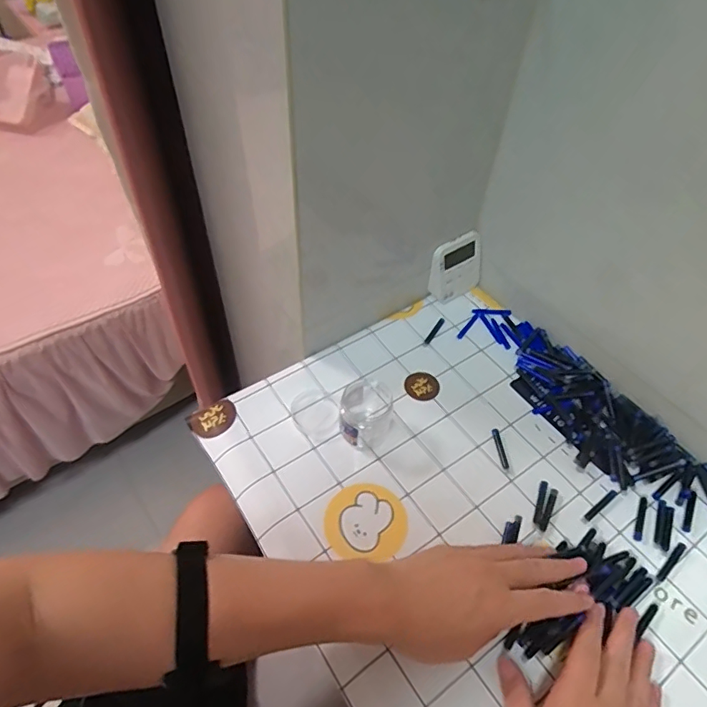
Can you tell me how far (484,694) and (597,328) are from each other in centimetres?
38.9

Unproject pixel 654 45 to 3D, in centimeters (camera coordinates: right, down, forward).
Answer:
(25.6, -26.2, 43.5)

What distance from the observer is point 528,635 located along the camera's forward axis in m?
0.426

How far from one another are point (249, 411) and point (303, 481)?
0.103 meters

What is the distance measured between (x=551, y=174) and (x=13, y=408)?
3.228 ft

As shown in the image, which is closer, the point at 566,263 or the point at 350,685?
the point at 350,685

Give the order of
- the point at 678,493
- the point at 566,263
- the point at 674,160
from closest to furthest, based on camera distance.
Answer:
the point at 674,160 < the point at 678,493 < the point at 566,263

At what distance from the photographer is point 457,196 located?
2.042 ft

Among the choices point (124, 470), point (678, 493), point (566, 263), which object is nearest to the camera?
point (678, 493)

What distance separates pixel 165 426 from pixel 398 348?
0.931 meters

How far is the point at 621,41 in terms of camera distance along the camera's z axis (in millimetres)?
453

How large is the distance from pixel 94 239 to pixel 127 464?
1.845 ft

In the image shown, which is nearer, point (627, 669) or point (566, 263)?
point (627, 669)

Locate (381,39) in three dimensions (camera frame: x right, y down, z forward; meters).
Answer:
(0.024, -0.270, 0.440)

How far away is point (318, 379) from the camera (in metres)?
0.589

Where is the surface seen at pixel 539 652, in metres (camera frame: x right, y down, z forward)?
(0.153, 0.247, 0.422)

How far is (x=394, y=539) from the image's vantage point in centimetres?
48.0

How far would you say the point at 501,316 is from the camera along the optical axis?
67.6 cm

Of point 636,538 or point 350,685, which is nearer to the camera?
point 350,685

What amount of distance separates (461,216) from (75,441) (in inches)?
36.12

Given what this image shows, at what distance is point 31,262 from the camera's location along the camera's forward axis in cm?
100.5

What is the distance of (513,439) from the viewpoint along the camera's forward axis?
0.557 meters

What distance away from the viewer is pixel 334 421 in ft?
1.833
